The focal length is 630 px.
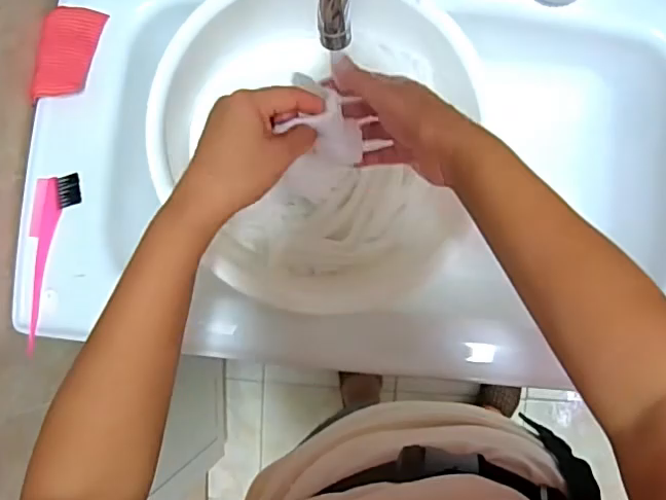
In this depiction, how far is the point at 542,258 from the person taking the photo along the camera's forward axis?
0.39 meters

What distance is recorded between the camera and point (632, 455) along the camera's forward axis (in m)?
0.32

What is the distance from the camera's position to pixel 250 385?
4.707 feet

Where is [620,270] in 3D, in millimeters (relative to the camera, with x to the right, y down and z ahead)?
(174, 10, 357)

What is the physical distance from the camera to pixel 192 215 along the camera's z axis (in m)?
0.41

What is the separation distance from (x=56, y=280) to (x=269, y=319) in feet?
0.80

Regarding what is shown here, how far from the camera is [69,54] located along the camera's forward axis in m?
0.64

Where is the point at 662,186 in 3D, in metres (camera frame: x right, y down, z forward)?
(0.352, -0.075, 0.612)

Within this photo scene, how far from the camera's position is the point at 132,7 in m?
0.65

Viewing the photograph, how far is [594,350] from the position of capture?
348mm

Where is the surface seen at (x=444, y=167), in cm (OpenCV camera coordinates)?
(7.9, -5.9, 44.3)

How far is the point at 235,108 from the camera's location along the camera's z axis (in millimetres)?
431

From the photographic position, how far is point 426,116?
443 mm
